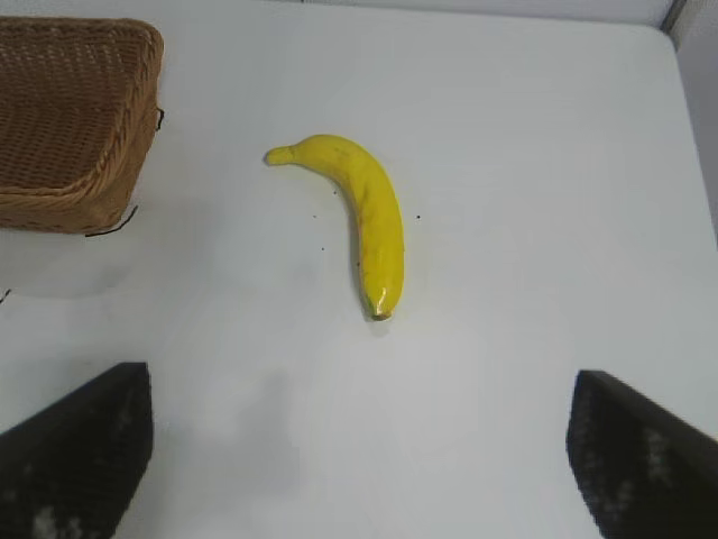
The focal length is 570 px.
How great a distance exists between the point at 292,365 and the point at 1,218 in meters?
0.250

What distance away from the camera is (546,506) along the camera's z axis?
367mm

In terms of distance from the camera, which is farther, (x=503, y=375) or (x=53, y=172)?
(x=53, y=172)

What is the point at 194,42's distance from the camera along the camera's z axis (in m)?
0.583

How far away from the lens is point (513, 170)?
1.614 ft

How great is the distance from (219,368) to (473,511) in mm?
198

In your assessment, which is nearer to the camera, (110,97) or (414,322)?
(414,322)

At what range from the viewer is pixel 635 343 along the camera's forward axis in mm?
415

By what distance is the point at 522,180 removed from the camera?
486mm

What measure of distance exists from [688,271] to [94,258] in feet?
1.520

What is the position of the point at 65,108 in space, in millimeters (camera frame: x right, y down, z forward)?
(-269, -135, 526)

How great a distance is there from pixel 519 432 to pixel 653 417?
0.309 m

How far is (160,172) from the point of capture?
1.657ft

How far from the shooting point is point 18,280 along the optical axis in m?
0.460

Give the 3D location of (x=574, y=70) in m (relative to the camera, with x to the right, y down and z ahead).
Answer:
(0.199, -0.175, 0.544)

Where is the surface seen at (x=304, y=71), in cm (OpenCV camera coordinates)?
(-5.6, -18.0, 55.8)

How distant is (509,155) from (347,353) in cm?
22.5

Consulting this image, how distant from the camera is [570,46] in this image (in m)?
0.559

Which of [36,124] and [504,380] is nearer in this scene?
[504,380]

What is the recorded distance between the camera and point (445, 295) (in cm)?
43.8

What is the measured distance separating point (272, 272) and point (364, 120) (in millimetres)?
171
